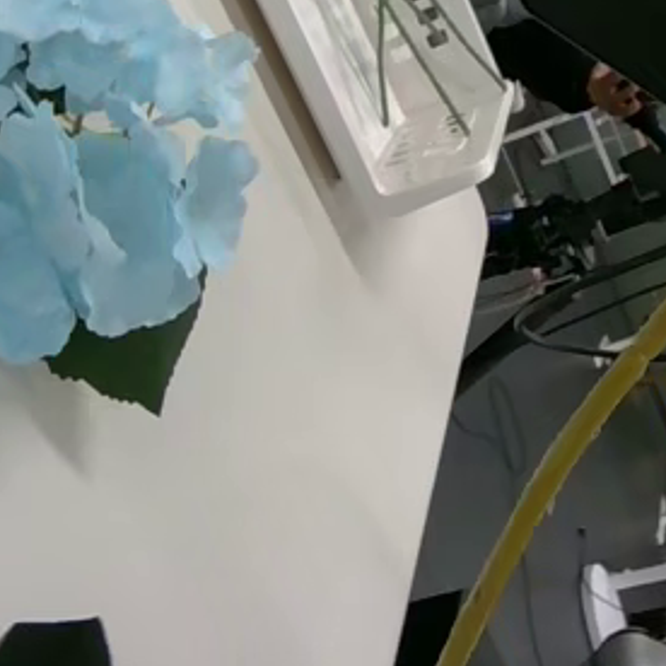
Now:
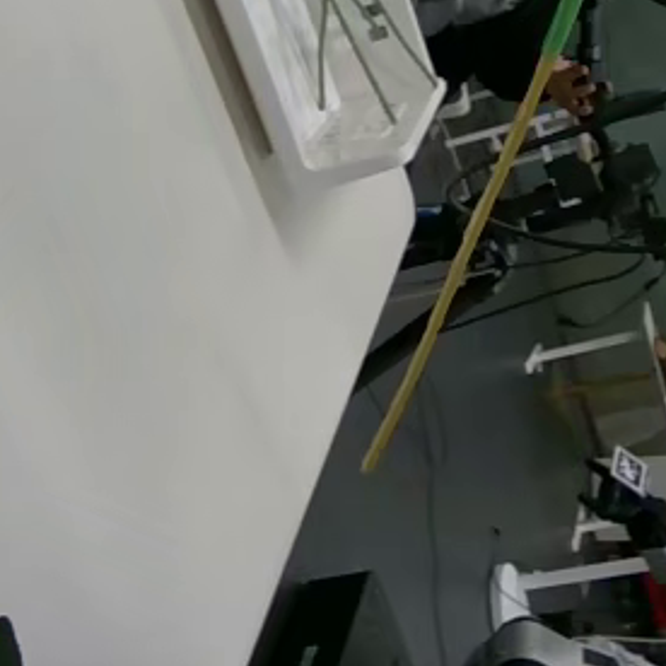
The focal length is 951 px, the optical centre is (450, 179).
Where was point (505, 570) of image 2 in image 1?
[594, 571]
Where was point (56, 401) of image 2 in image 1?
[137, 499]
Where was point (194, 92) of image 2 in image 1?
[253, 123]
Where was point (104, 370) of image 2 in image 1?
[187, 452]
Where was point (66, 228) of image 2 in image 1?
hidden
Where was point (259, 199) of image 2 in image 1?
[332, 231]
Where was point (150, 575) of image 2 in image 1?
out of view
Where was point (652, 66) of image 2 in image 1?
out of view
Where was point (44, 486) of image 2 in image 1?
[133, 602]
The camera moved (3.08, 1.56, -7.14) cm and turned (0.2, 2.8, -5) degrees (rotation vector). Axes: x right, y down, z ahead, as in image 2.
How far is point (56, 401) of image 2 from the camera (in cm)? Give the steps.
Same point in image 1: (137, 499)
Lens distortion: small
Without the rotation = (137, 499) rotated by (-0.2, -2.8, 5) degrees = (57, 477)
Parallax in y = 477 - 401 = 76 px
Pixels from centre = 477 - 179 = 298 px
Depth = (focal length * move down - pixels from centre * move ahead) / parallax = (951 * 1.56 - 298 * (-7.14)) / 76 = (1483.56 - (-2127.72)) / 76 = 3611.28 / 76 = 47.5 cm
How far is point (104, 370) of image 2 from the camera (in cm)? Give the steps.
Same point in image 1: (187, 452)
Lens distortion: small
Without the rotation = (187, 452) rotated by (-0.2, -2.8, 5) degrees = (113, 433)
Parallax in y = 433 - 370 = 63 px
Pixels from centre = 433 - 179 = 254 px
Depth = (focal length * move down - pixels from centre * move ahead) / parallax = (951 * 1.56 - 254 * (-7.14)) / 63 = (1483.56 - (-1813.56)) / 63 = 3297.12 / 63 = 52.3 cm
